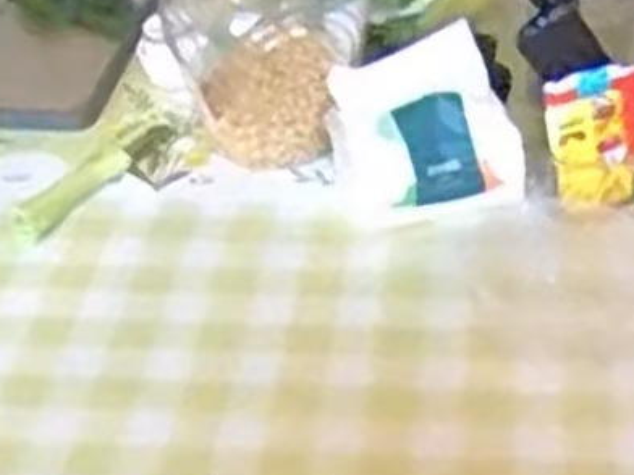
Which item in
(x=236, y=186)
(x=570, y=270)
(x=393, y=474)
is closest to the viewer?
(x=393, y=474)

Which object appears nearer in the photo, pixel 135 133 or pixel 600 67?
pixel 600 67

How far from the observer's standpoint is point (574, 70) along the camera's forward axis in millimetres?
880

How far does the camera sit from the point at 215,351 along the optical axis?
0.830 m

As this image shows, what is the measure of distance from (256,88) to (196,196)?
0.313 feet

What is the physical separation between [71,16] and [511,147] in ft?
1.699

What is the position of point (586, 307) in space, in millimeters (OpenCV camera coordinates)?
(172, 45, 812)

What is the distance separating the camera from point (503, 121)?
906mm

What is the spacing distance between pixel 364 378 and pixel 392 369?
0.061ft

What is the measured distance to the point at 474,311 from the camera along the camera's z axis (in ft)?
2.711

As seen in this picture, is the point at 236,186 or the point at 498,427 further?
the point at 236,186

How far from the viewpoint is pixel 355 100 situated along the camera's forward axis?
2.984ft

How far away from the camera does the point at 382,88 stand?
0.904m

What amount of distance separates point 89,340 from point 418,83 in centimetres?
28.8

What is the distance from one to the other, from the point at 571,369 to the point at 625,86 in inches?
8.80

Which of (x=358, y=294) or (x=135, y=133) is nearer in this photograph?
(x=358, y=294)

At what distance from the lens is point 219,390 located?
0.801m

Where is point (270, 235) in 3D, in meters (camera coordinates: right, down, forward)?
(-0.033, -0.001, 0.920)

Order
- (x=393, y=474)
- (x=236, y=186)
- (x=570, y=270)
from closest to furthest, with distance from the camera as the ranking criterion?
(x=393, y=474), (x=570, y=270), (x=236, y=186)

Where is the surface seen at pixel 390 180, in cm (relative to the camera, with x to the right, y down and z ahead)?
(5.2, -4.0, 89.7)

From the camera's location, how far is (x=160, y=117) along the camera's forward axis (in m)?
1.048

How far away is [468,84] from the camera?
901mm

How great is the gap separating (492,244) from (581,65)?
0.139 meters
